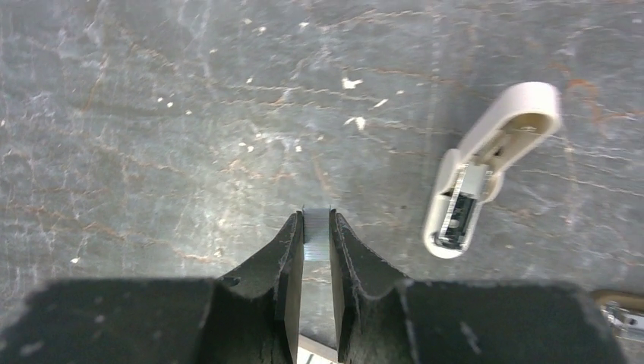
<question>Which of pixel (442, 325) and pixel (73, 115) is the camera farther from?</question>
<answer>pixel (73, 115)</answer>
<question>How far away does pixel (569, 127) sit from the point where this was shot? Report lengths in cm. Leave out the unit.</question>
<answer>20</answer>
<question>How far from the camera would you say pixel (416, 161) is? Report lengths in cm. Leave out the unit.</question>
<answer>21</answer>
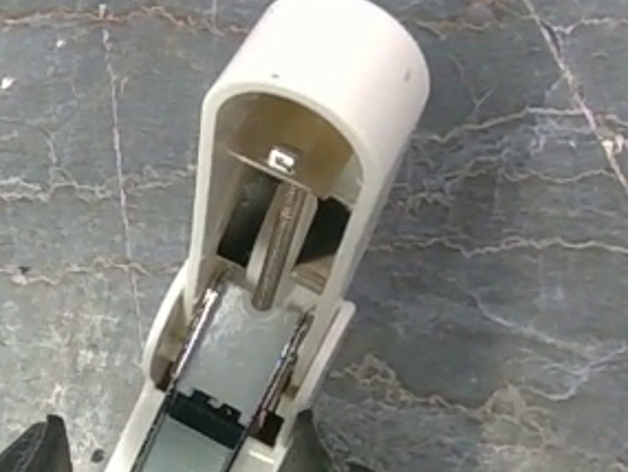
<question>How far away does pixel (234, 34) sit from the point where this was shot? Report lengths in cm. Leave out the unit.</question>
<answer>17</answer>
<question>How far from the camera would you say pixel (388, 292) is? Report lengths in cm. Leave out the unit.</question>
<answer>17</answer>
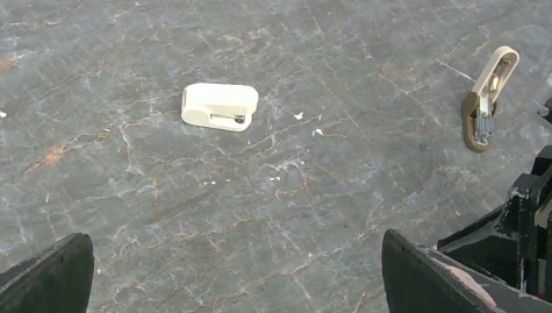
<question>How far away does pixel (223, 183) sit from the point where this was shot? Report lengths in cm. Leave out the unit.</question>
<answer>44</answer>
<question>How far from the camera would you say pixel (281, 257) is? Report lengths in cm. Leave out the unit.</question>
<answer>42</answer>
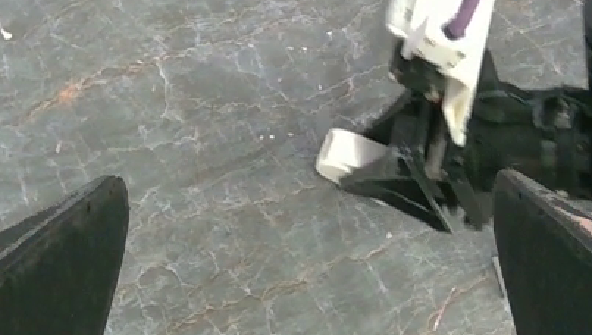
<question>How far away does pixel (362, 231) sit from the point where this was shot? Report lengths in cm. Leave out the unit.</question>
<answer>43</answer>
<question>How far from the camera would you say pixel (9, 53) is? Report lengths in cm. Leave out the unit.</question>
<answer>41</answer>
